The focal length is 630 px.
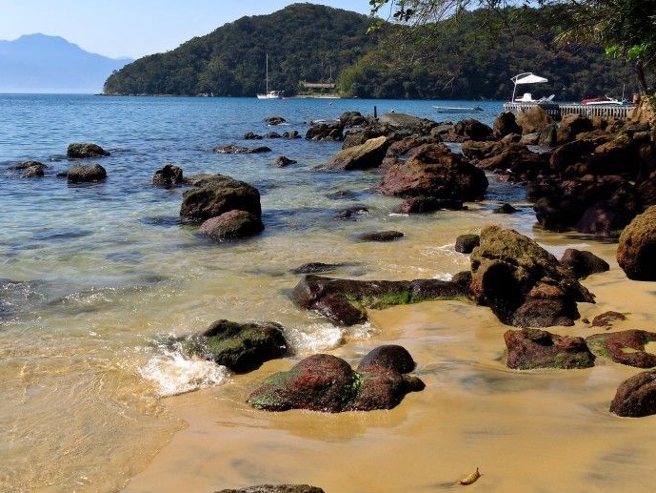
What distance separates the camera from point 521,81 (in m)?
55.1

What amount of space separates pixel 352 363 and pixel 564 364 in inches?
81.6

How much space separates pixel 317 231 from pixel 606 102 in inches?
1508

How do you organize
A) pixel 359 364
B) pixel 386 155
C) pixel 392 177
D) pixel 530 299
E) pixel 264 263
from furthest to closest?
pixel 386 155
pixel 392 177
pixel 264 263
pixel 530 299
pixel 359 364

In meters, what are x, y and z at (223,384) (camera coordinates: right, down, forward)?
(-1.06, 1.39, 6.30)

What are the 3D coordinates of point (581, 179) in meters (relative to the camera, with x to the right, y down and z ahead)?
(6.39, -1.68, 16.27)

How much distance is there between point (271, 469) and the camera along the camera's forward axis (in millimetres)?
4440

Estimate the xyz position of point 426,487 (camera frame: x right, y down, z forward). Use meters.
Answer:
(0.62, 1.53, 4.04)

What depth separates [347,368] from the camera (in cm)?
577

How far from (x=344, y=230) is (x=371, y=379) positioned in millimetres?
8636

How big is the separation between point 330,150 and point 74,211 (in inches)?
844

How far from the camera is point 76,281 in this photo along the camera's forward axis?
9.75 m

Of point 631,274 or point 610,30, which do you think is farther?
point 610,30

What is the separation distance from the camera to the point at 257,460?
15.1 ft

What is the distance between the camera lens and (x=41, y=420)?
5.39 meters

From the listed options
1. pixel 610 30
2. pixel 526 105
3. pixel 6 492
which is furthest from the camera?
pixel 526 105

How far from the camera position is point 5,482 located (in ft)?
14.6

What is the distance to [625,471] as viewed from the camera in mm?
4113

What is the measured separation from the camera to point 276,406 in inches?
219

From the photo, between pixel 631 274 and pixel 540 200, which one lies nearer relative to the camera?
pixel 631 274

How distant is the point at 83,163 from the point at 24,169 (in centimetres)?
222

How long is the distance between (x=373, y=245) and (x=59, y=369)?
7.15 metres

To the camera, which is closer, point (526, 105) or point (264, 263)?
point (264, 263)
